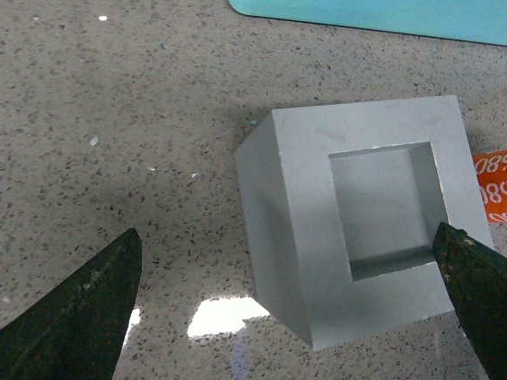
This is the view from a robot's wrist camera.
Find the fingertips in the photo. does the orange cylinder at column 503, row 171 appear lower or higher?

higher

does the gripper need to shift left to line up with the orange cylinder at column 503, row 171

no

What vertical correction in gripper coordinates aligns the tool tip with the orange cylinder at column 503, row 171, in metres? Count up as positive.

-0.031

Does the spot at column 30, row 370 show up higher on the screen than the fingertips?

no

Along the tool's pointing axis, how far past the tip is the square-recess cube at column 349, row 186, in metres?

0.051

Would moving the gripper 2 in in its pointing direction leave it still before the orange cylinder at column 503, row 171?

yes

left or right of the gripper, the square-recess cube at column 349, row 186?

right

